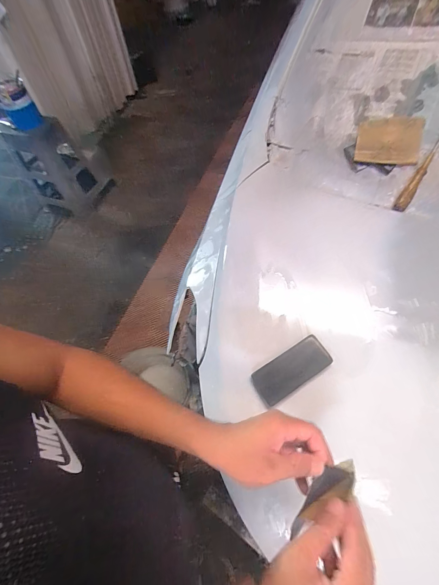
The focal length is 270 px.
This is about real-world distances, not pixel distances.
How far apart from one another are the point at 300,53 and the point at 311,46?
0.029 m

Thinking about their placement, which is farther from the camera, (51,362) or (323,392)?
(323,392)

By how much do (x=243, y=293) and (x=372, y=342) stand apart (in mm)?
271

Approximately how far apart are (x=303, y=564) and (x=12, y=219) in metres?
2.272

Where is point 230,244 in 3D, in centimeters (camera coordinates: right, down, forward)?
(2.7, -11.7, 66.7)

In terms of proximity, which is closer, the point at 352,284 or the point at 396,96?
the point at 352,284

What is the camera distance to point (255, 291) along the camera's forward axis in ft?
1.961

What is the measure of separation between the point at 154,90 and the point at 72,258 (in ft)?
4.790

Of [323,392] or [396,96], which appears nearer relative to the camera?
[323,392]

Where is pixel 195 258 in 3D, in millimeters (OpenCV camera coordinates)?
(-67, -95, 770)

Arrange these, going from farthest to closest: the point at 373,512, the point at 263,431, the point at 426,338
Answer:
1. the point at 426,338
2. the point at 373,512
3. the point at 263,431

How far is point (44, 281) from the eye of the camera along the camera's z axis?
173.0 cm

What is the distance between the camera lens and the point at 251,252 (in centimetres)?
63.2

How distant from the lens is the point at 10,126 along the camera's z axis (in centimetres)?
135.7

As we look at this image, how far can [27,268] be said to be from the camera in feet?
5.714

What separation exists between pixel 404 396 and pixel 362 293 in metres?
0.193

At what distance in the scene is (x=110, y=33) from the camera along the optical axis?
2050 millimetres

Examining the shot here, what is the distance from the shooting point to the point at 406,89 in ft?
2.033

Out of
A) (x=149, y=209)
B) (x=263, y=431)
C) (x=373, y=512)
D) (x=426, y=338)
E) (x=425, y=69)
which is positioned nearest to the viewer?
(x=263, y=431)

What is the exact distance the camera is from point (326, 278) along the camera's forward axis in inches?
21.73

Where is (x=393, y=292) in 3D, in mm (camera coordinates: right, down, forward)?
(331, 0, 519)

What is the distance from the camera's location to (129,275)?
1716 millimetres

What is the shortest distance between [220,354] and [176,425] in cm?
26.2
